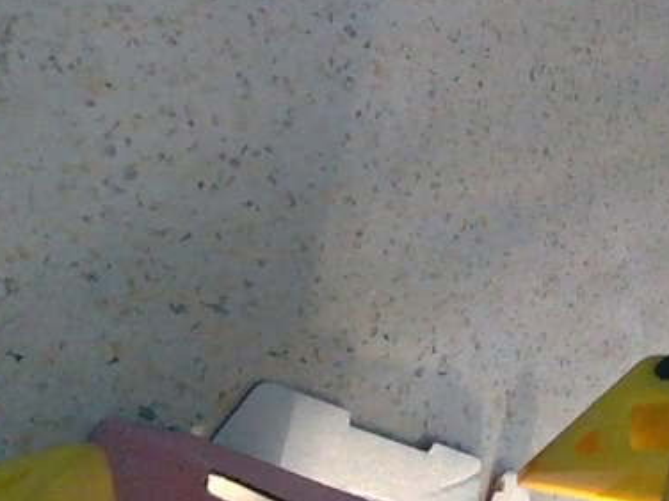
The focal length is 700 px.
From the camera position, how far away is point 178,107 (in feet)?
0.57

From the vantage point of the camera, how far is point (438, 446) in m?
0.24

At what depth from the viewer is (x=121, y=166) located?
16.6 cm

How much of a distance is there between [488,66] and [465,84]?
0.054 ft

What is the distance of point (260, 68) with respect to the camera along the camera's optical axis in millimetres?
190

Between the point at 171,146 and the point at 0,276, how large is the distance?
0.05m

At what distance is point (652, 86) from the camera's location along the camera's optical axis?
13.52 inches

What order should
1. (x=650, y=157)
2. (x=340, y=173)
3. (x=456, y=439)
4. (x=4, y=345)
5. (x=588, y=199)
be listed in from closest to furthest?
(x=4, y=345), (x=340, y=173), (x=456, y=439), (x=588, y=199), (x=650, y=157)

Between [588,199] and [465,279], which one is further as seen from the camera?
[588,199]

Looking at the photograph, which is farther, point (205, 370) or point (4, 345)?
point (205, 370)

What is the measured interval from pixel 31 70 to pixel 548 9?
0.688 ft

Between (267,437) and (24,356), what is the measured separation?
7.0 centimetres

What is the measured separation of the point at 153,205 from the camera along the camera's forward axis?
0.562 feet

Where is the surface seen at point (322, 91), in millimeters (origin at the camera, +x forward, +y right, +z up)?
(204, -3, 47)

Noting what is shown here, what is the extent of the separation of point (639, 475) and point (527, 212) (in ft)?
0.47

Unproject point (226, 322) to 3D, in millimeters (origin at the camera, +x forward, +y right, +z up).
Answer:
(185, -28, -19)

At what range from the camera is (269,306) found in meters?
0.19

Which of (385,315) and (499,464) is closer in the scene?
(385,315)

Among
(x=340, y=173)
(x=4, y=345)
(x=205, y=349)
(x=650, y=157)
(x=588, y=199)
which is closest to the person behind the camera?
(x=4, y=345)

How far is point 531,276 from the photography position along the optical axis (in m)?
0.28

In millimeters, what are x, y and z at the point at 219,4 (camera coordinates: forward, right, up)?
(181, -30, 64)

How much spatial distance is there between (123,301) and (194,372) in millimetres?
27

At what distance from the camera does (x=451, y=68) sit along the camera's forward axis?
0.24m
